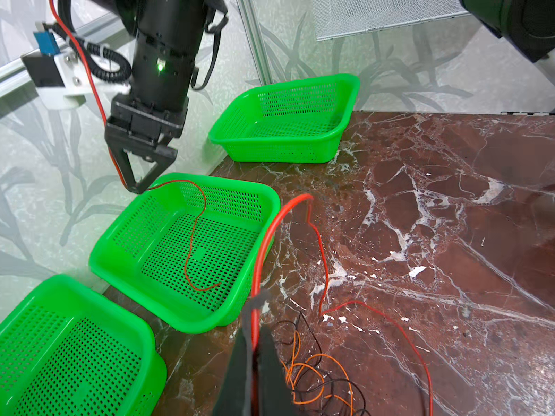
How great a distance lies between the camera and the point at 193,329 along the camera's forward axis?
0.990 feet

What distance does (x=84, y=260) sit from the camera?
0.499 m

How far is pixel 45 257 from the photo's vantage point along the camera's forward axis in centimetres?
44.0

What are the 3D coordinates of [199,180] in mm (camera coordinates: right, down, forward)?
(-180, -59, 515)

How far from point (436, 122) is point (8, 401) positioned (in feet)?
3.350

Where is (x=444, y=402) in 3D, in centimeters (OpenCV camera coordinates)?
(18.6, 20.5, 28.4)

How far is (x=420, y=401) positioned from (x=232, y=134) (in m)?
0.670

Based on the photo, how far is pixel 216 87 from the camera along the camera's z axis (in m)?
0.695

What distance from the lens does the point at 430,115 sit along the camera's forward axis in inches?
23.34

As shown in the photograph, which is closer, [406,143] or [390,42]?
[406,143]

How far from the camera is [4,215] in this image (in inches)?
14.87

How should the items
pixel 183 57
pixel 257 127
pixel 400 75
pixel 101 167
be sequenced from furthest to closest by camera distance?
pixel 257 127, pixel 400 75, pixel 101 167, pixel 183 57

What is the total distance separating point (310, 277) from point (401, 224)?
0.183 metres

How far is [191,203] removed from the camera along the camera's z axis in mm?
584

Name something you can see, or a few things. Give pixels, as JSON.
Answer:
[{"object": "pinched red cable", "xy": [259, 265]}]

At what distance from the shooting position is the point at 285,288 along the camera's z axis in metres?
0.411

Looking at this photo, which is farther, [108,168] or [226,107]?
[226,107]

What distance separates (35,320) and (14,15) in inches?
20.35
